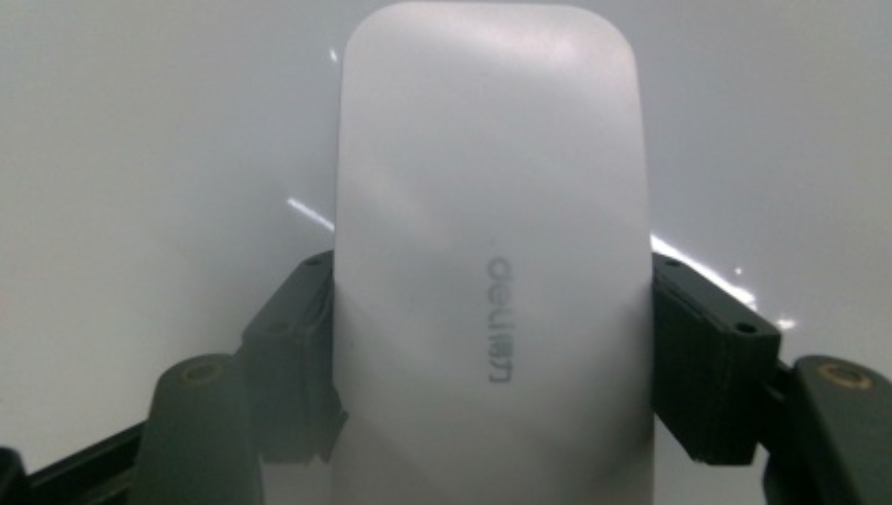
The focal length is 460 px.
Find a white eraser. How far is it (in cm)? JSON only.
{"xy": [493, 238], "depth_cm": 8.4}
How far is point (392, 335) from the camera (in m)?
0.081
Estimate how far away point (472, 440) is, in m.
0.081
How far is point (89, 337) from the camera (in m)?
0.196
